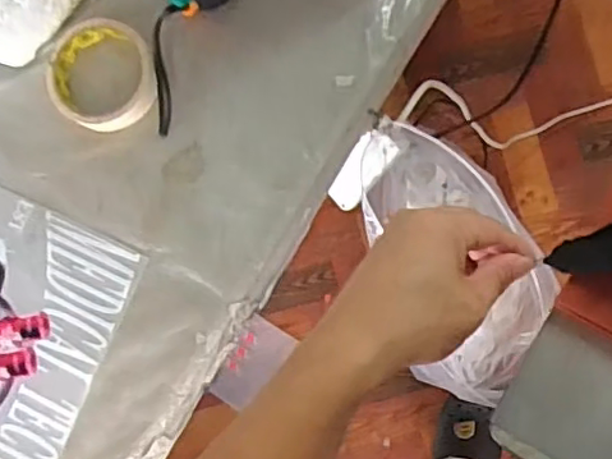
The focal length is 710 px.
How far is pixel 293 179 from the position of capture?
2.001 ft

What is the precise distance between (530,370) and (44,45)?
1.715 ft

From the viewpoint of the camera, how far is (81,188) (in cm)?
67.3

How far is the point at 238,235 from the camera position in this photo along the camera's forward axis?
601 millimetres

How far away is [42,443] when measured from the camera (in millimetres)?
634

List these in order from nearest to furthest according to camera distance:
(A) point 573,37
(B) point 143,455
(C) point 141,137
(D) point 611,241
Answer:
(D) point 611,241
(B) point 143,455
(C) point 141,137
(A) point 573,37

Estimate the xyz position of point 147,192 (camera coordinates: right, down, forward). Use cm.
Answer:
(-13.1, -2.8, 65.1)

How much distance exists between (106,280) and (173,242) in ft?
0.223

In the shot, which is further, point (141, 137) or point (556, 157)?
point (556, 157)

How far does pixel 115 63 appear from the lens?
673mm

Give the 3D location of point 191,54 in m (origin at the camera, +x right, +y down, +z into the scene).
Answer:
(-0.093, -0.147, 0.660)

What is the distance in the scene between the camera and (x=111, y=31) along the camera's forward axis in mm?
678

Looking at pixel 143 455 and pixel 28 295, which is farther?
pixel 28 295

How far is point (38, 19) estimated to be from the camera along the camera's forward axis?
68.2 cm

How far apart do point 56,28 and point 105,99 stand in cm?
8.2

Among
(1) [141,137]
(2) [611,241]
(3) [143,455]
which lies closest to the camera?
(2) [611,241]

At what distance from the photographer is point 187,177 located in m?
0.644

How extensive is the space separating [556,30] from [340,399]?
121.5 cm

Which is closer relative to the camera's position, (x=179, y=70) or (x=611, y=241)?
(x=611, y=241)

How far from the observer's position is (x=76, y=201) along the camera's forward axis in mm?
673

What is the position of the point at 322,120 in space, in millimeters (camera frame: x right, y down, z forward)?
(17, -88, 611)

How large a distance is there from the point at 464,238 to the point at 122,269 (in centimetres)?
36.0

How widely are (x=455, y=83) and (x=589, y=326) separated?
1.047 m
